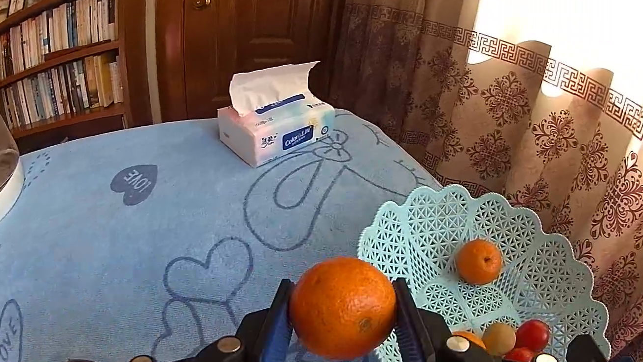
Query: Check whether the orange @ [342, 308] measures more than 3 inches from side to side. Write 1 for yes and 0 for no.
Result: 0
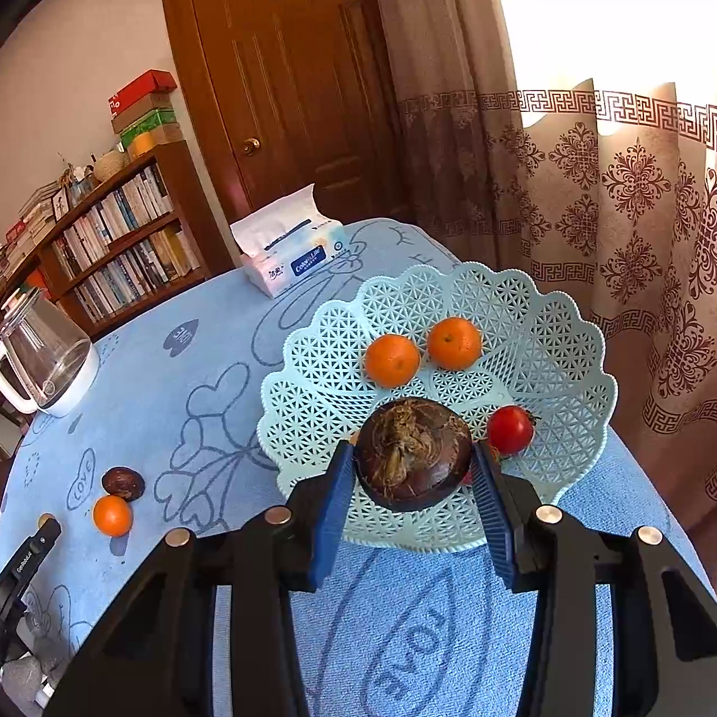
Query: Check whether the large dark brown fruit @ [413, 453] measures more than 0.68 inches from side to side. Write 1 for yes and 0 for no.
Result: 1
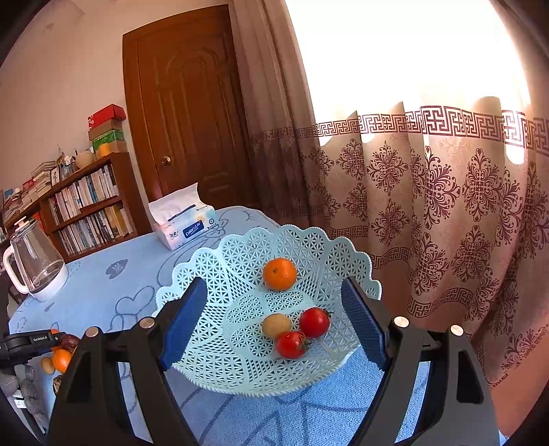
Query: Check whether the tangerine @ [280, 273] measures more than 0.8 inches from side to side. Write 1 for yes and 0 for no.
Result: 1
